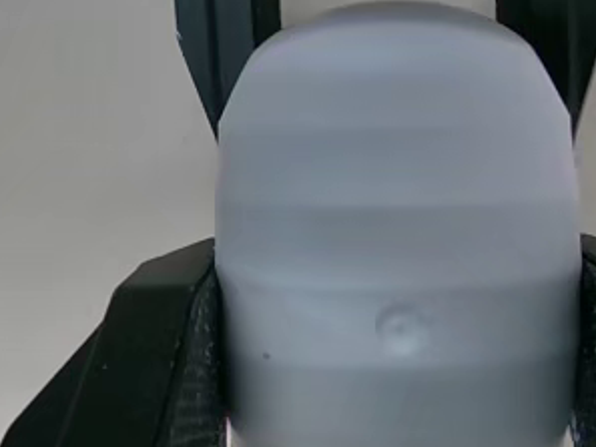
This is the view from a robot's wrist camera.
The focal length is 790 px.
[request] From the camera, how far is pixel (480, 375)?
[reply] 79 mm
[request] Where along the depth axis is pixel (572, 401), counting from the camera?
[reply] 88 mm
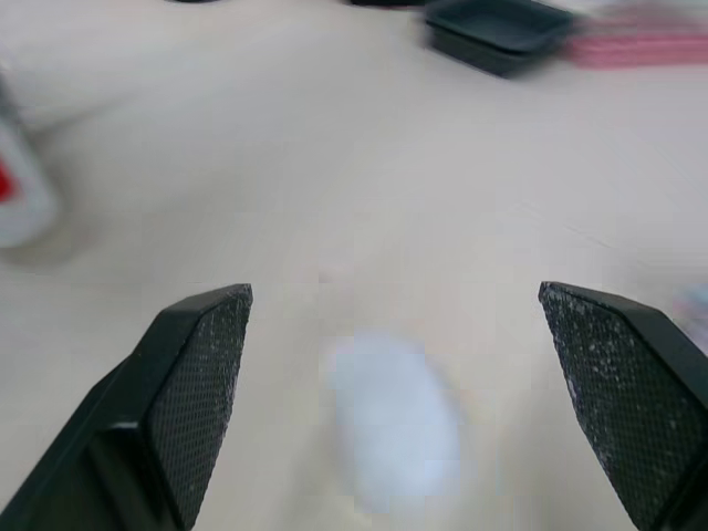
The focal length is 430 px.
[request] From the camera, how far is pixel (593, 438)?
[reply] 81 mm
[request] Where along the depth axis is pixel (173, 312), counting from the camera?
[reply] 73 mm
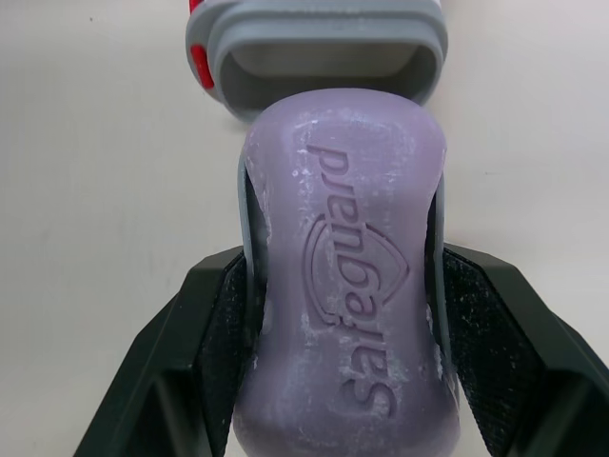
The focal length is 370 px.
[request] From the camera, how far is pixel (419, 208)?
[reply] 80 mm
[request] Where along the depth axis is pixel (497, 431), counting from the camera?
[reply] 67 mm
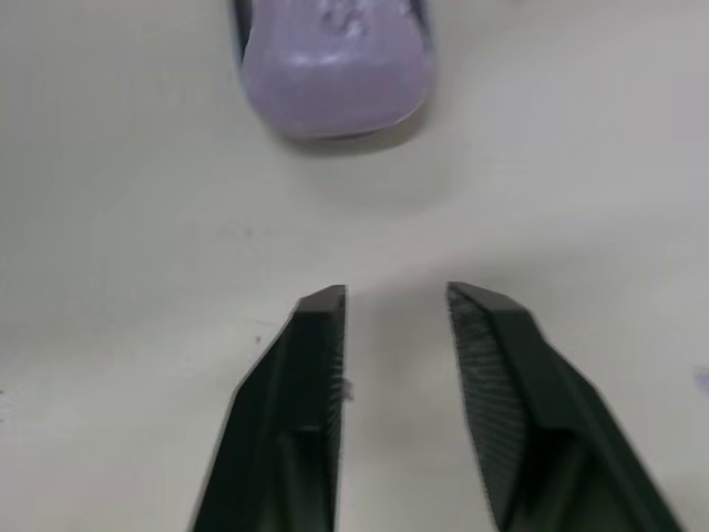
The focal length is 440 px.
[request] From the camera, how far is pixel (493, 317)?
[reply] 74 mm
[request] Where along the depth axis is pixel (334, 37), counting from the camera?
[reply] 93 mm
